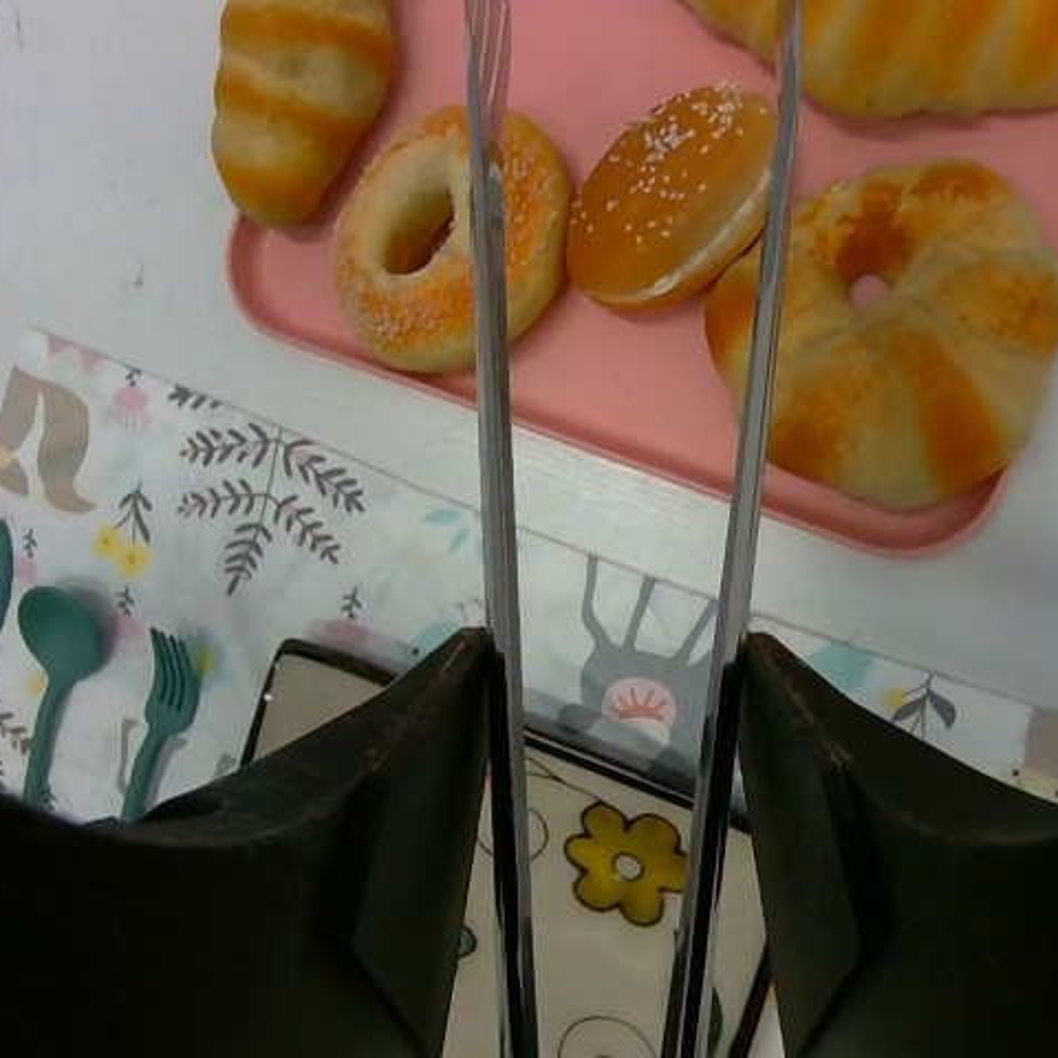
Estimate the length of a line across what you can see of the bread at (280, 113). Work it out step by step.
True size ≈ 5.7 cm
Endpoints: (217, 113), (375, 113)
Size in the image = 375 − 217 = 158 px
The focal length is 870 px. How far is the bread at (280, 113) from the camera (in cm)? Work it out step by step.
Depth = focal length × true size / size in the image = 870 × 5.7 / 158 = 31.4 cm
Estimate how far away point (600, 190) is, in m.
0.276
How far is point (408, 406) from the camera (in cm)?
34.0
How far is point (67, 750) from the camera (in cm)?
38.0
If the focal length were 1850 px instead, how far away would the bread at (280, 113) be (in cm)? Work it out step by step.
Depth = focal length × true size / size in the image = 1850 × 5.7 / 158 = 66.7 cm
